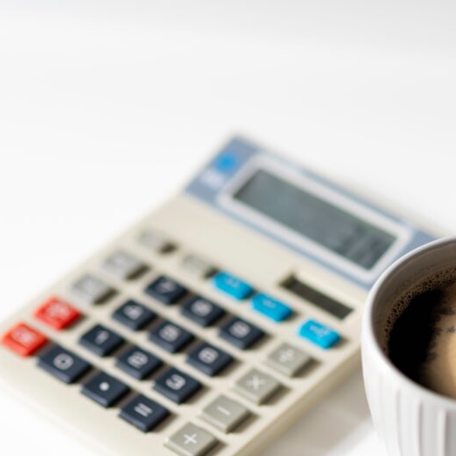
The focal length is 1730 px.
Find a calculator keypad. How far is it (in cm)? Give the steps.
Pixel: (175, 345)
Edges: (17, 325), (317, 362)
Size in the image = sqrt((317 - 17)^2 + (362 - 325)^2) = 302 px
Physical size ≈ 10.9 cm
Depth = focal length * physical size / size in the image = 1730 * 10.9 / 302 = 62.4 cm
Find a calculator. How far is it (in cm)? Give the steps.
Pixel: (206, 322)
Edges: (49, 414), (388, 211)
Size in the image = sqrt((388 - 49)^2 + (414 - 211)^2) = 395 px
Physical size ≈ 14.5 cm
Depth = focal length * physical size / size in the image = 1730 * 14.5 / 395 = 63.5 cm
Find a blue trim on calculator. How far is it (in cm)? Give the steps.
Pixel: (247, 152)
Edges: (203, 169), (409, 251)
Size in the image = sqrt((409 - 203)^2 + (251 - 169)^2) = 222 px
Physical size ≈ 8.9 cm
Depth = focal length * physical size / size in the image = 1730 * 8.9 / 222 = 69.4 cm
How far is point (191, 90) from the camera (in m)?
0.77
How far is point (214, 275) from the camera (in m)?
0.66
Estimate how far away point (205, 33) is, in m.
0.78
